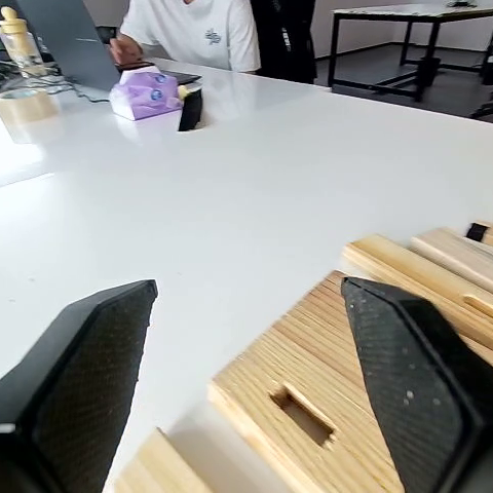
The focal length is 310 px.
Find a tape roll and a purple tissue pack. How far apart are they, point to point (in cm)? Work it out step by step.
Tape roll: pixel (17, 107), depth: about 63.4 cm
Purple tissue pack: pixel (145, 92), depth: about 61.3 cm
Difference across the image: about 26.6 cm
Depth difference = 63.4 - 61.3 = 2.1 cm
Straight-line distance = sqrt(difference across the image^2 + depth difference^2) = sqrt(26.6^2 + 2.1^2) = 26.7 cm
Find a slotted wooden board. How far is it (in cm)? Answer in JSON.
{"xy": [305, 356], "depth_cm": 19.5}
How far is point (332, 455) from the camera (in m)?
0.152
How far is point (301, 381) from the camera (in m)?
0.182
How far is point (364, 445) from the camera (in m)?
0.155
